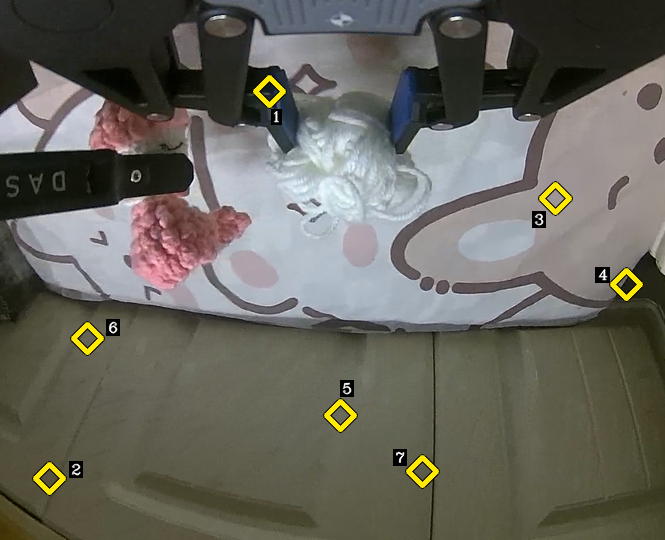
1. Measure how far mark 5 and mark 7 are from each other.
8.4 centimetres.
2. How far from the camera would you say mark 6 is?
39.4 centimetres.
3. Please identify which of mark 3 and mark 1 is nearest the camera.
Mark 1.
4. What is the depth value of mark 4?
31.3 centimetres.
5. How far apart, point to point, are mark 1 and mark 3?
21.7 centimetres.
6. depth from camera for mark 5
31.7 centimetres.
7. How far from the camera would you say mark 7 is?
26.4 centimetres.
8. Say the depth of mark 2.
26.5 centimetres.
